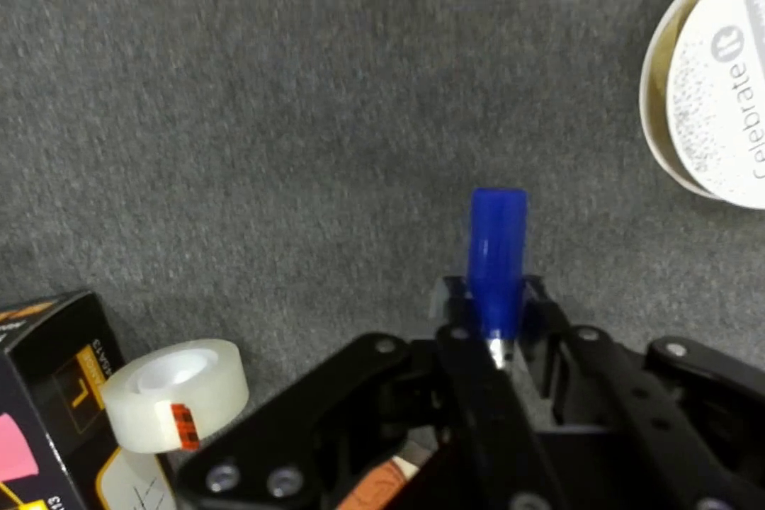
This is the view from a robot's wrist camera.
A gripper closing on the blue-capped marker seen at (499,204) needs an opening of about 1.7 cm.
The physical length of the blue-capped marker seen at (499,204) comes to roughly 4.7 cm.
